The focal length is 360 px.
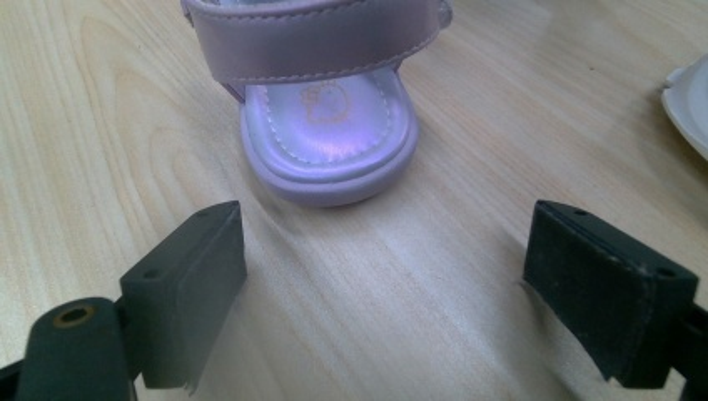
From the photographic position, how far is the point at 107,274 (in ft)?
0.340

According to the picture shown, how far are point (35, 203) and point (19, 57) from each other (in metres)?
0.078

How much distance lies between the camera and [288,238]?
10.9 cm

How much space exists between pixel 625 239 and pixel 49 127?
0.582 ft

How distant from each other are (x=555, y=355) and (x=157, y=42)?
182 millimetres

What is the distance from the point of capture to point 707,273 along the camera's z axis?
101mm

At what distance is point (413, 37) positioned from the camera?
79mm

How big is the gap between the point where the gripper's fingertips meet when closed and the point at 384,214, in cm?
0.2

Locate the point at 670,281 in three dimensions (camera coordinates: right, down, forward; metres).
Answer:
(0.050, 0.013, 0.057)

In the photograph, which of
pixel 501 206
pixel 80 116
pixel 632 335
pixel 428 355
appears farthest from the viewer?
pixel 80 116

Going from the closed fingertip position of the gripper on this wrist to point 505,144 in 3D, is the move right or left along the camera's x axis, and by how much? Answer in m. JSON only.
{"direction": "right", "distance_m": 0.043}

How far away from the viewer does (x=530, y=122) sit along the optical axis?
0.129m

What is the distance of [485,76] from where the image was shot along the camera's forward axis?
140mm

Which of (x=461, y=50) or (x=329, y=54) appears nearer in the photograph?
(x=329, y=54)

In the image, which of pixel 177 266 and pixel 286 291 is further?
pixel 286 291

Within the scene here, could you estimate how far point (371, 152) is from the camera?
0.103 meters

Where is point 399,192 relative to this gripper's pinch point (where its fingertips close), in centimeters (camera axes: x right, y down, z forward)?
(0.6, -0.9, 0.3)

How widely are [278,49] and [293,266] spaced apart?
0.194 ft

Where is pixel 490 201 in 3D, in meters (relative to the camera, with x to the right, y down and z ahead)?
(0.043, 0.000, 0.114)

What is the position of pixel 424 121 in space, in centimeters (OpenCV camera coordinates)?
(2.6, -2.8, 13.0)

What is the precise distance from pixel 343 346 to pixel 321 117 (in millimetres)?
65

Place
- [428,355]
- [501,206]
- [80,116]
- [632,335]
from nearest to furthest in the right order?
[632,335]
[428,355]
[501,206]
[80,116]

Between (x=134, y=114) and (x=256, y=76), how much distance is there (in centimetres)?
8.3

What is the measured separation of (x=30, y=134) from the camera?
13.0cm

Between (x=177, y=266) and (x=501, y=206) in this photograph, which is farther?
(x=501, y=206)

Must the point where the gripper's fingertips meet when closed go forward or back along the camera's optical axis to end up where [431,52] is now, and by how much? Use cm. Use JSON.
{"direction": "forward", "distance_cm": 3.5}

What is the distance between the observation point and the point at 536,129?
5.01 inches
